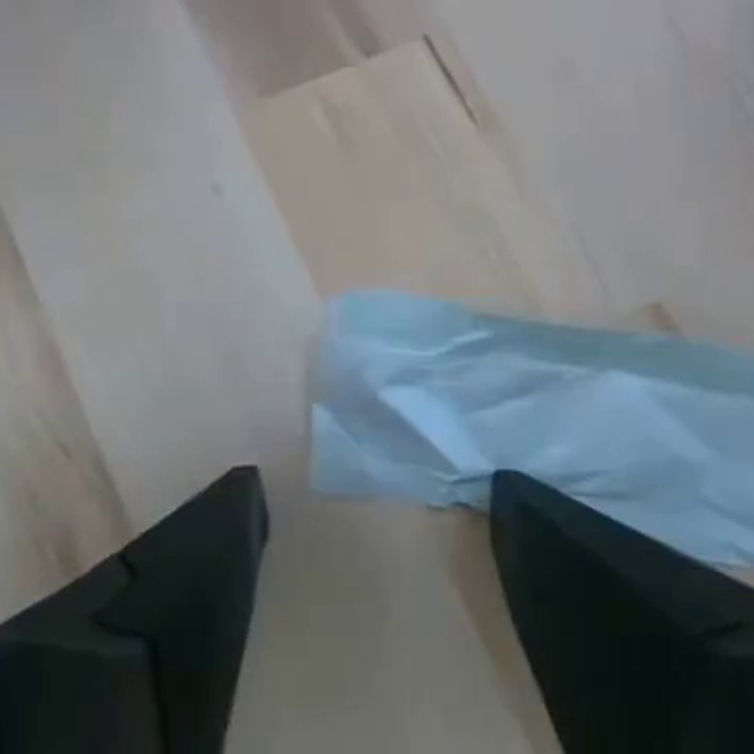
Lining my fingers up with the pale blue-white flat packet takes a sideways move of 33 millimeters to the right.
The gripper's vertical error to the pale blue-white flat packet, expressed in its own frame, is 13 millimeters up.
